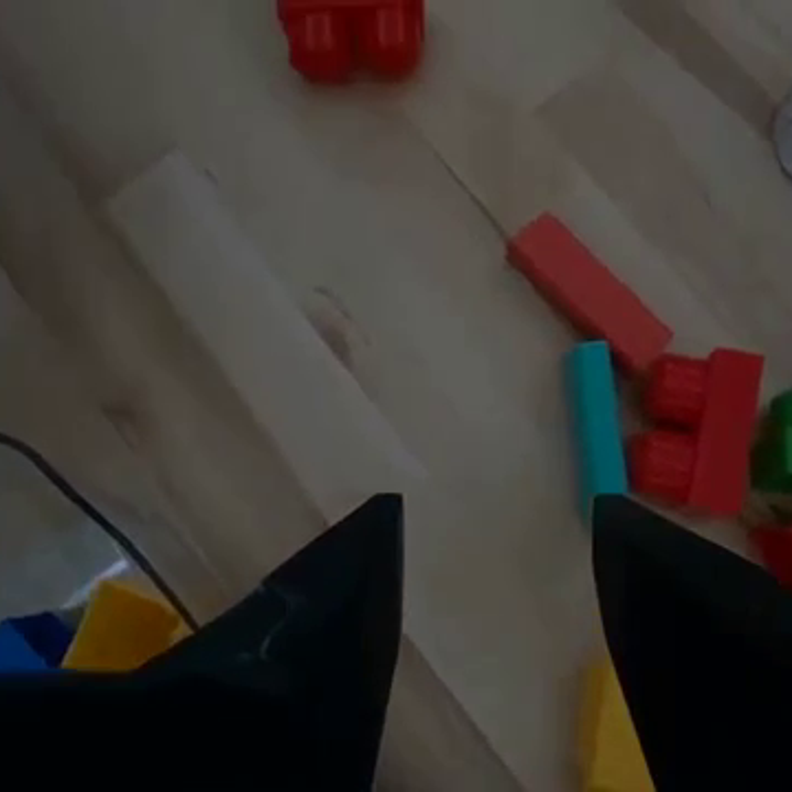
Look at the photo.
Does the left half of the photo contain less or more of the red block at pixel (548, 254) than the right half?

less

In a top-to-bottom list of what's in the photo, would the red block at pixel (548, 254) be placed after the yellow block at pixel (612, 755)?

no

